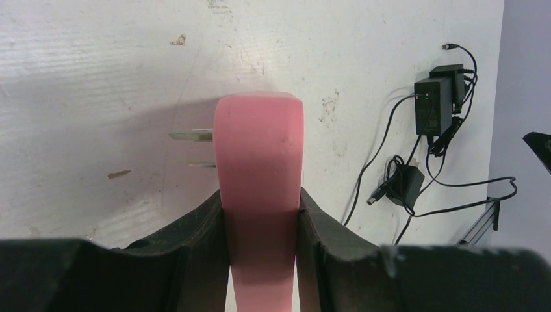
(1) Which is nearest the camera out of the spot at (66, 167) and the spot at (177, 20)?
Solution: The spot at (66, 167).
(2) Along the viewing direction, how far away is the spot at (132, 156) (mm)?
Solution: Its depth is about 174 millimeters.
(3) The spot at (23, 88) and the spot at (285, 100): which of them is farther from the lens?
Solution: The more distant is the spot at (23, 88).
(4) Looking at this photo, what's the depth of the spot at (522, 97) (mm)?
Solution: Estimated at 604 millimeters.
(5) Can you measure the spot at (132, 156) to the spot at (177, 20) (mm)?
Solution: About 90 millimeters, straight-line.
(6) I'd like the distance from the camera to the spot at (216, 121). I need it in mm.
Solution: 89 millimeters or so.
